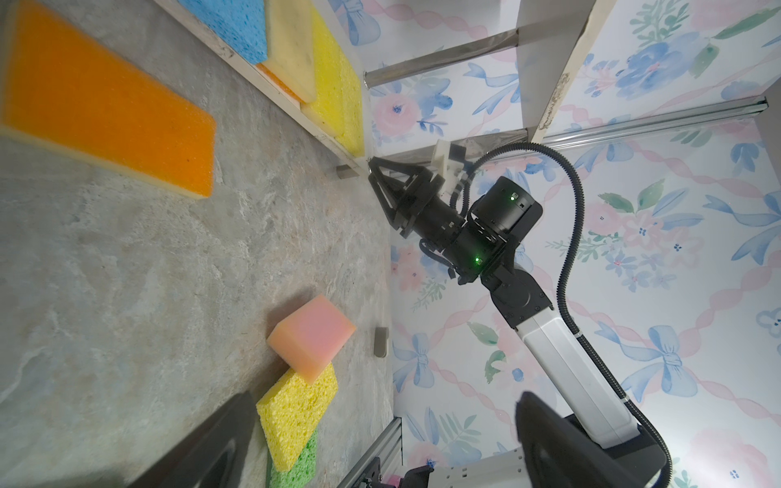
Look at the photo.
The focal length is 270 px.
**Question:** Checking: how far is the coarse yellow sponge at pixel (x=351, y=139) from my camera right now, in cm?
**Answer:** Approximately 39.7 cm

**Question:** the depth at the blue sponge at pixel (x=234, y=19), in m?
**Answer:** Approximately 0.200 m

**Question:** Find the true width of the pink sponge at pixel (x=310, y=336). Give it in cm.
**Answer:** Approximately 9.6 cm

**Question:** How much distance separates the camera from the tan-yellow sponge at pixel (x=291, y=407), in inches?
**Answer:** Approximately 11.7 in

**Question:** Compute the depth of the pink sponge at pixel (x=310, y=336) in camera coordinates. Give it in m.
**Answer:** Approximately 0.324 m

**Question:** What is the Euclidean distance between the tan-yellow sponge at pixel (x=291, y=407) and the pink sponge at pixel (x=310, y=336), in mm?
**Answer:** Approximately 71 mm

